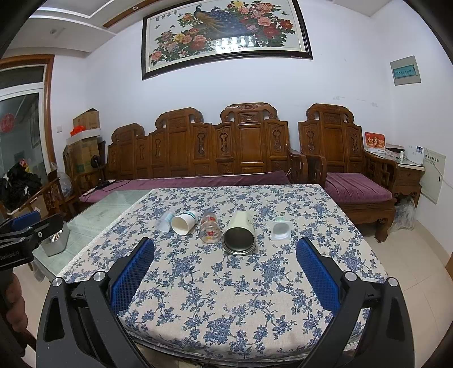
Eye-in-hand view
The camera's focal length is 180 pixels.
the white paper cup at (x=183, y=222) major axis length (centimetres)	10.0
